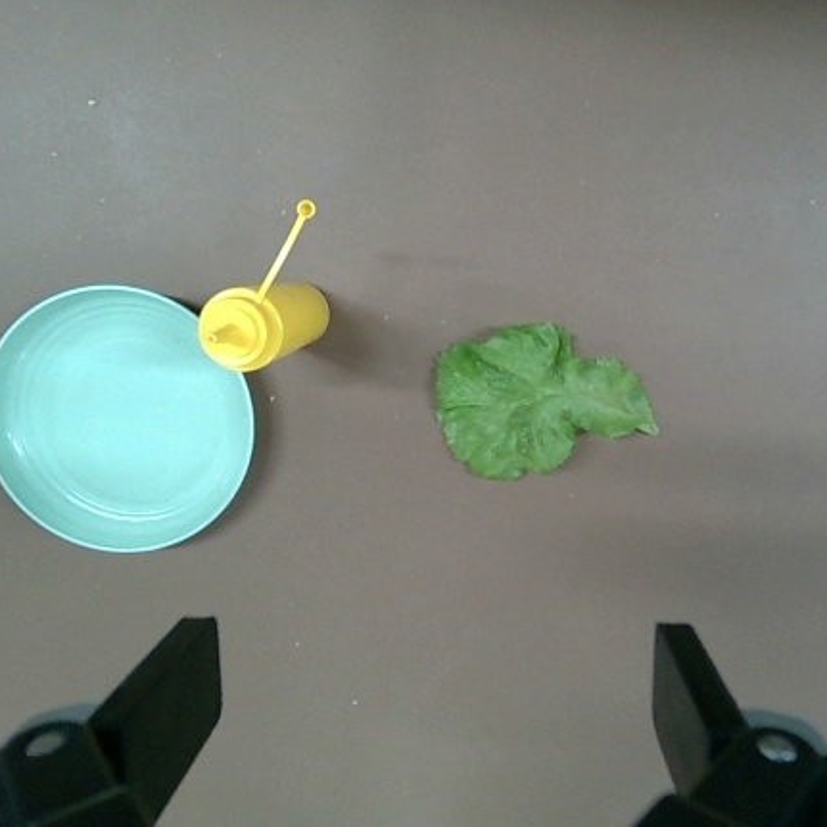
Operator: To centre the mint-green plate near (114,428) in a zoomed-in view, which direction should the view window pan, left or right?
Robot: left
Operator: Tapping the mint-green plate near (114,428) on its left edge sends it which way, toward the centre or away from the centre of the image?
Robot: toward the centre
